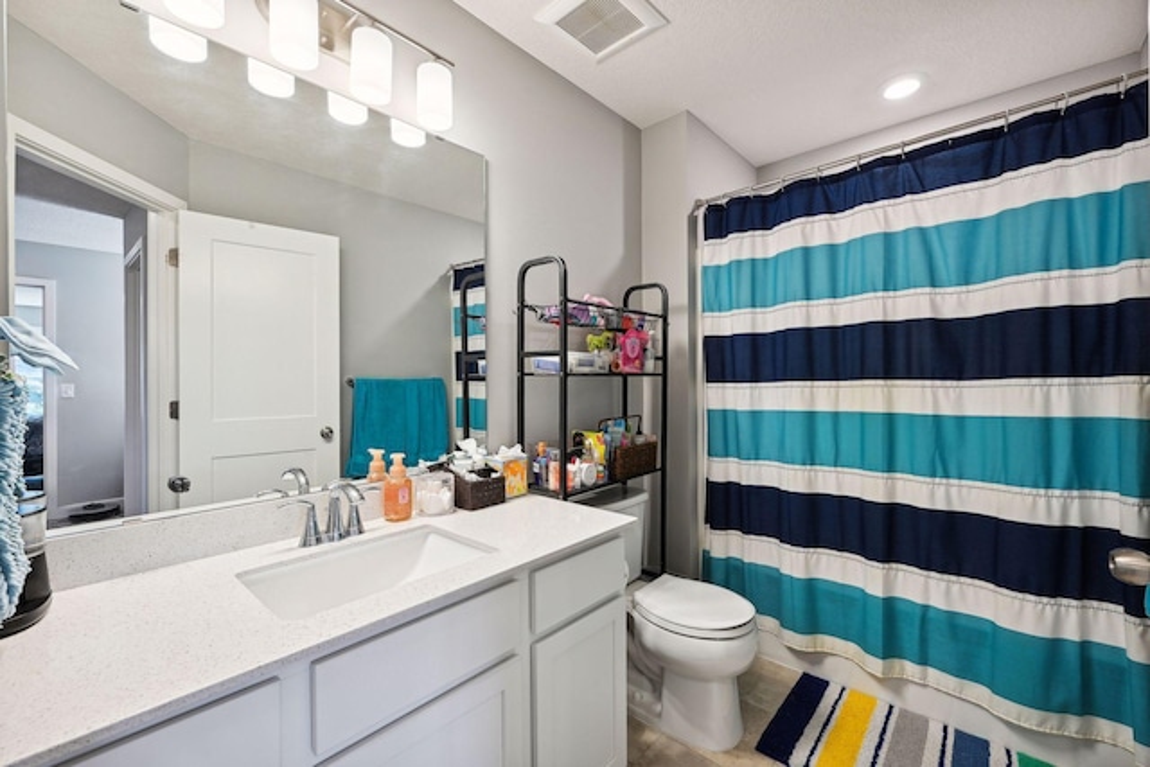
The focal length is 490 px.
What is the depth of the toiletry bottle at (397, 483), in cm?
138.7
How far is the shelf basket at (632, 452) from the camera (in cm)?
198.2
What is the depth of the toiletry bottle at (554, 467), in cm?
176.2
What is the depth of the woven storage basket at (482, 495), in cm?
151.6
